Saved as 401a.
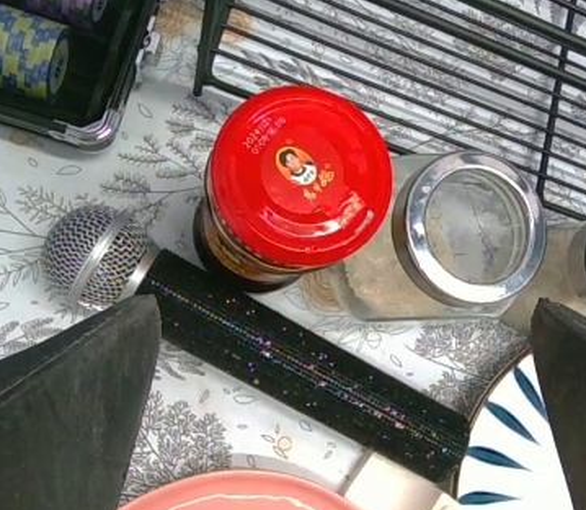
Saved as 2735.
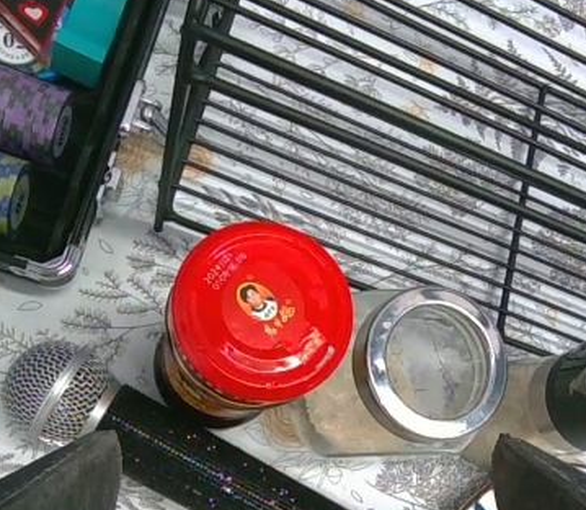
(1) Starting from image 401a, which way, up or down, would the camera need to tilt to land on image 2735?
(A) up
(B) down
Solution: A
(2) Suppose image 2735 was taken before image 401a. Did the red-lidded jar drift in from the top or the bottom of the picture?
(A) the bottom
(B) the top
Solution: A
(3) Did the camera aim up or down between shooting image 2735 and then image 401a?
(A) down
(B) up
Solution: A
